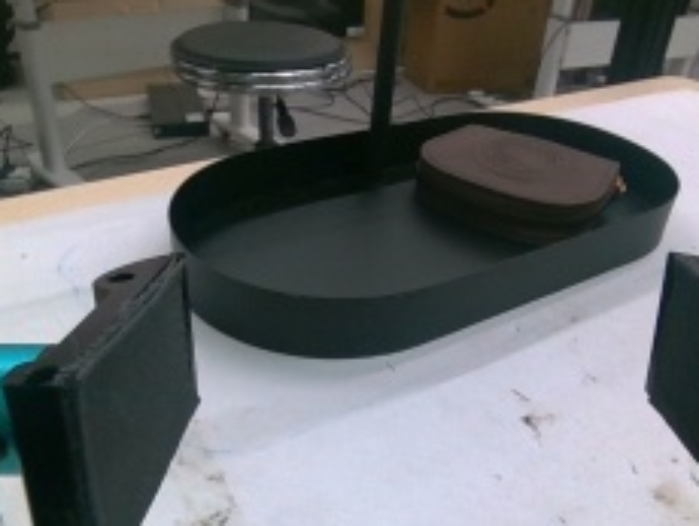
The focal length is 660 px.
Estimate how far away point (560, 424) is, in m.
0.246
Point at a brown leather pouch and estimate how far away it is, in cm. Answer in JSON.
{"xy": [515, 183], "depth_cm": 35.5}
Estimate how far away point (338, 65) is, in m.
1.145
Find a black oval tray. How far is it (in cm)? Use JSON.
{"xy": [329, 272], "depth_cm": 32.3}
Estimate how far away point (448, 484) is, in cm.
21.9
